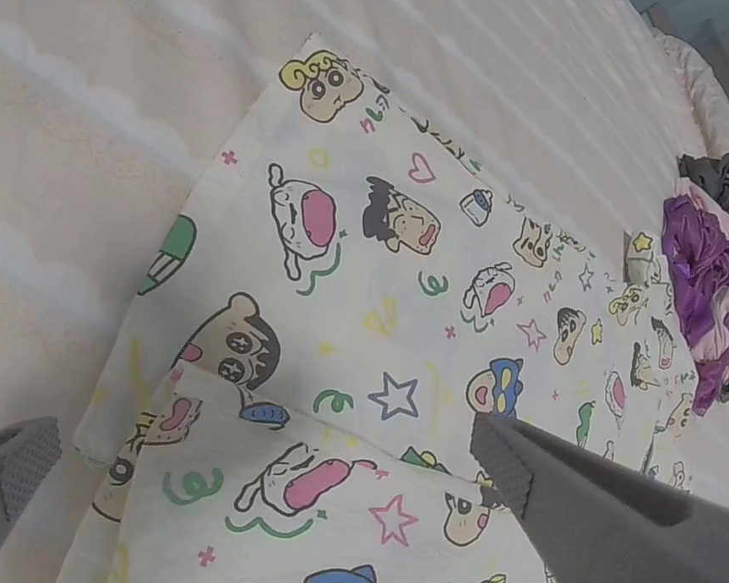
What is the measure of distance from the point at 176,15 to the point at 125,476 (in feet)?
0.706

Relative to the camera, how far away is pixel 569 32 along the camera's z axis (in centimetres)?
54.7

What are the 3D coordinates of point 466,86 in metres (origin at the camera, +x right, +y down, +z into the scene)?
(0.088, -0.161, 0.333)

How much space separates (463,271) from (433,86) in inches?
5.51

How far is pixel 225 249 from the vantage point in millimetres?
179

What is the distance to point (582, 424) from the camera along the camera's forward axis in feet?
1.111

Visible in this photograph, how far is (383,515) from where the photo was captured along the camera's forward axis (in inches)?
7.94

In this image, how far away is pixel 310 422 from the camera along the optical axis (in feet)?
0.616

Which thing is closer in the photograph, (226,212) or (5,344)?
(5,344)

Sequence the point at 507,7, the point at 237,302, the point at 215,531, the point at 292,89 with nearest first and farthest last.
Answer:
1. the point at 215,531
2. the point at 237,302
3. the point at 292,89
4. the point at 507,7

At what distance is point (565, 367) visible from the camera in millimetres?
336

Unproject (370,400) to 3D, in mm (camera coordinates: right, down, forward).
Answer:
(4, 51, 211)

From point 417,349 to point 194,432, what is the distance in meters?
0.124

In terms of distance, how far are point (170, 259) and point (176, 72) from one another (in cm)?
9.5

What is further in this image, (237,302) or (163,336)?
(237,302)

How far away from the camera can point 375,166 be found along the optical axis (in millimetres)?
247

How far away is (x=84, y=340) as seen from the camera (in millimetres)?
143

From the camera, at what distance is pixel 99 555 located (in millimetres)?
116

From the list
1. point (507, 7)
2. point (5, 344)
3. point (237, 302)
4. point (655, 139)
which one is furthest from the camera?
point (655, 139)

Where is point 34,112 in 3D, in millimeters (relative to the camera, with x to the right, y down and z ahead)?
(-134, -70, 136)

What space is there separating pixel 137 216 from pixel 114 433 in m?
0.086

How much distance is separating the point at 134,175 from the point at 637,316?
1.590 feet

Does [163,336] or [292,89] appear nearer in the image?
[163,336]
